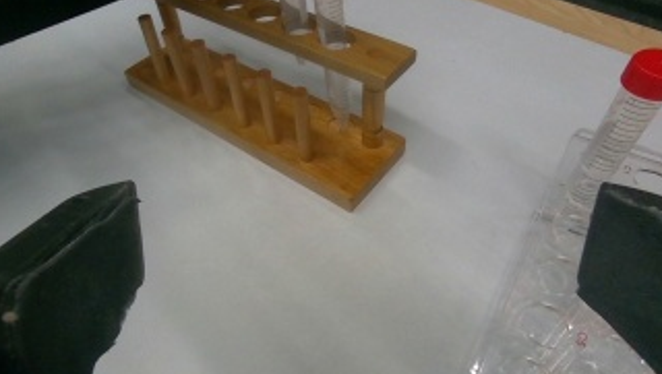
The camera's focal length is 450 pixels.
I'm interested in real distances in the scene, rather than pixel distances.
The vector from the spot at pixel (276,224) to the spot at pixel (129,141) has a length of 6 inches.
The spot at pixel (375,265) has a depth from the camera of 11 inches.
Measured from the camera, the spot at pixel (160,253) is 11 inches away.
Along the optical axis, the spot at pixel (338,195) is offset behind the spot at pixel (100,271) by 9 inches.
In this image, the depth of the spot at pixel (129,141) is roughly 13 inches.
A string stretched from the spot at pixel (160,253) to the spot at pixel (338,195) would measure 5 inches.
